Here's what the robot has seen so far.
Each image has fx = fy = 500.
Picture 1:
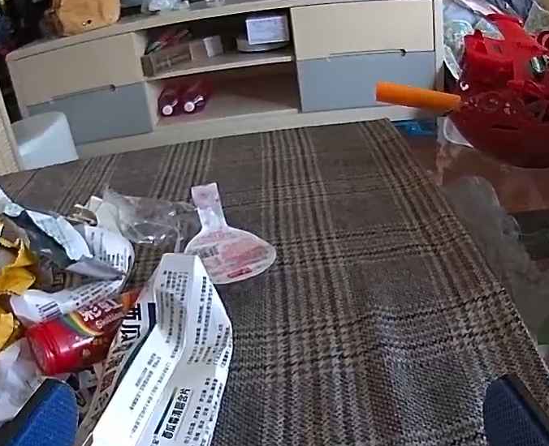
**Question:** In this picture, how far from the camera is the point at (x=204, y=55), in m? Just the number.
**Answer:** 1.666

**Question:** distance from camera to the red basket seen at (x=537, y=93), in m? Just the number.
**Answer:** 0.408

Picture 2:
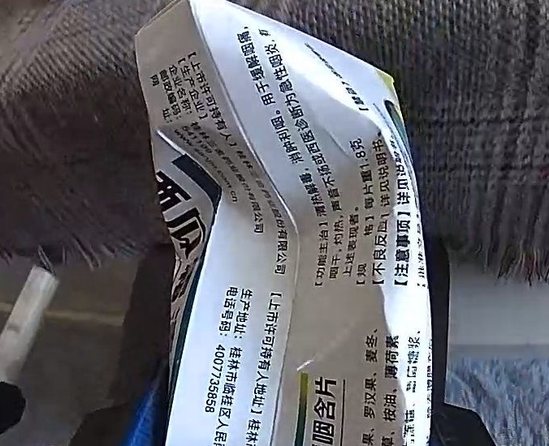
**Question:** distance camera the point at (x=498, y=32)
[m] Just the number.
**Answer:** 0.127

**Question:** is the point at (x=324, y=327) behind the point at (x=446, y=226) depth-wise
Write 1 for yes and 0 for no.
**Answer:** 0

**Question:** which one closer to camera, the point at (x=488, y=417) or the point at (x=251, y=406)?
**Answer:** point at (x=251, y=406)

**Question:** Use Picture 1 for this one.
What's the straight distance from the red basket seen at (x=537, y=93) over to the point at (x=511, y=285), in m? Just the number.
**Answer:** 0.191

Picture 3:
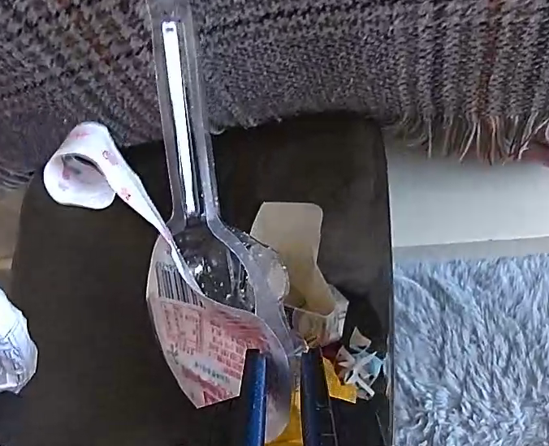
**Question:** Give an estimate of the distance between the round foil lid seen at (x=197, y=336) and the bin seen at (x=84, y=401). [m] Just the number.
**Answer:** 0.098

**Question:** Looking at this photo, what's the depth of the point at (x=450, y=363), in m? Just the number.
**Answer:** 0.370

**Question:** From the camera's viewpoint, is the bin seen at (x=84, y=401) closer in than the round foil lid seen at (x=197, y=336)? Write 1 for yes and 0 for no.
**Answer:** 0

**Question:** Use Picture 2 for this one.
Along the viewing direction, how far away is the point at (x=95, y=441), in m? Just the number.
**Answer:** 0.084

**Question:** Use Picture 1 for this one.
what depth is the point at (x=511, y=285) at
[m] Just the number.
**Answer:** 0.347

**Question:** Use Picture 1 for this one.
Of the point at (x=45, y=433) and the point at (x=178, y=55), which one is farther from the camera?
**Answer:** point at (x=178, y=55)

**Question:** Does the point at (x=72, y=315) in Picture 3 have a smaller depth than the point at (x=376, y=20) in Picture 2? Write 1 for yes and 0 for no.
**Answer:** 0

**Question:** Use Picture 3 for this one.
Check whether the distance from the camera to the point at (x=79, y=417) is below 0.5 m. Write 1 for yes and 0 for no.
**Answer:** 1

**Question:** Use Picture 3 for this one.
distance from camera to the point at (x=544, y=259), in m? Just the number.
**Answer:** 0.375

